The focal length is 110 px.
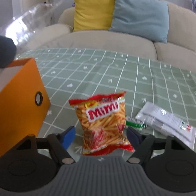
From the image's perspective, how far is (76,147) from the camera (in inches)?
6.84

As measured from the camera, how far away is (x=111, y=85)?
29.2 centimetres

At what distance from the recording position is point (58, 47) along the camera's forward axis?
54.7cm

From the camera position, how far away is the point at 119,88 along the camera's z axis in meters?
0.281

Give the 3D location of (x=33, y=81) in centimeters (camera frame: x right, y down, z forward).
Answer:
(-11.2, -2.9, 17.1)

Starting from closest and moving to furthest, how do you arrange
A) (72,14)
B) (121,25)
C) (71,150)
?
(71,150), (121,25), (72,14)

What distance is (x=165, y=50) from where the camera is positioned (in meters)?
0.520

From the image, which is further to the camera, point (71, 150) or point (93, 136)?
point (71, 150)

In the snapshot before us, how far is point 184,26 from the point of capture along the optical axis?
0.556m

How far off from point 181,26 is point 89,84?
2.950ft

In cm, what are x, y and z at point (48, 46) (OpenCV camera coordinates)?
(-29.6, -31.2, 58.2)

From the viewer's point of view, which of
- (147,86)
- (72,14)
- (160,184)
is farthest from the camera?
(72,14)

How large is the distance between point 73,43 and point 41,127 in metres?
0.504

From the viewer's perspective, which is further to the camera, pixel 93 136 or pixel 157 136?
pixel 157 136

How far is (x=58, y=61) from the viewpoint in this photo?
0.415 m

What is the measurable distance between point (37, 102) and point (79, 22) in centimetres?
93.9

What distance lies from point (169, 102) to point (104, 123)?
193 millimetres

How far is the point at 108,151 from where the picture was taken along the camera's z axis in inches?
6.05

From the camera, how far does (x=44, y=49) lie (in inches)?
21.84

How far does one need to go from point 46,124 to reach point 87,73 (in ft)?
0.640

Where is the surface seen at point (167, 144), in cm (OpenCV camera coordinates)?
(5.1, 3.4, 6.6)

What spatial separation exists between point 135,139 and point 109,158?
0.052 m

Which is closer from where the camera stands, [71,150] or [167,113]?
[71,150]
